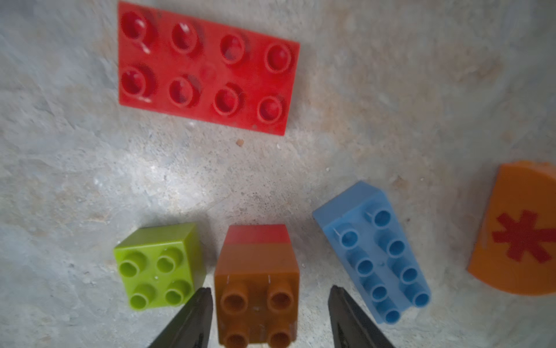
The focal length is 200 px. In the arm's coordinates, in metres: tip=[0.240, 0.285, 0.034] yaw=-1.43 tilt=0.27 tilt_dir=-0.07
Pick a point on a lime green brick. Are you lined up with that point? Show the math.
Lime green brick: pixel (156, 264)
Going straight down, the gripper lands at: (270, 296)
Offset right in the image ≈ -0.052 m
Offset up in the image ≈ 0.017 m
Image right, in the arm's axes = (cos(yaw), sin(yaw)) = (cos(-1.43), sin(-1.43)) = (0.140, -0.990)
Image up, in the arm's axes = (-sin(yaw), cos(yaw)) = (0.990, 0.140)
Move = offset right * image right + offset up * image up = -0.052 * (0.140, -0.990) + 0.017 * (0.990, 0.140) = (0.010, 0.054) m
New position = tip + move = (0.240, 0.285) + (0.010, 0.054) = (0.250, 0.339) m
Distance to move = sqrt(0.010^2 + 0.054^2) = 0.055 m
Lined up (within 0.02 m)? 0.055 >= 0.02, so no
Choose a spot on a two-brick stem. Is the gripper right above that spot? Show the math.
Two-brick stem: pixel (257, 271)
Going straight down, the gripper lands at: (270, 296)
Offset right in the image ≈ -0.007 m
Offset up in the image ≈ 0.025 m
Image right, in the arm's axes = (cos(yaw), sin(yaw)) = (cos(-1.43), sin(-1.43)) = (0.140, -0.990)
Image up, in the arm's axes = (-sin(yaw), cos(yaw)) = (0.990, 0.140)
Move = offset right * image right + offset up * image up = -0.007 * (0.140, -0.990) + 0.025 * (0.990, 0.140) = (0.024, 0.010) m
New position = tip + move = (0.240, 0.285) + (0.024, 0.010) = (0.264, 0.295) m
Distance to move = sqrt(0.024^2 + 0.010^2) = 0.026 m
Lined up (within 0.02 m)? 0.026 >= 0.02, so no
